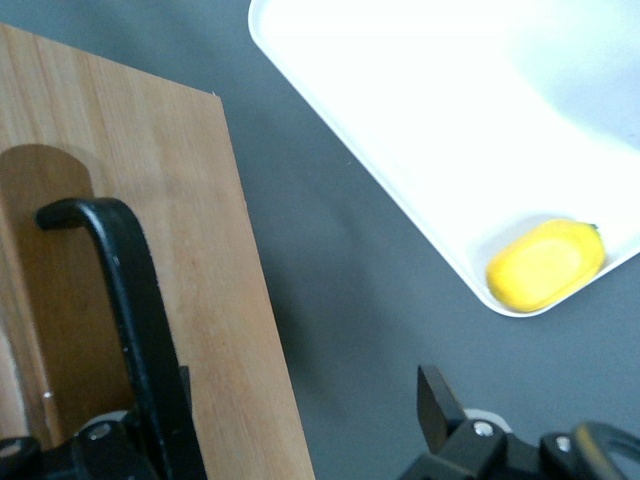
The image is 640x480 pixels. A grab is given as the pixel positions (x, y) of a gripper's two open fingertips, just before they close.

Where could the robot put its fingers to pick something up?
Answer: [[510, 223], [573, 299]]

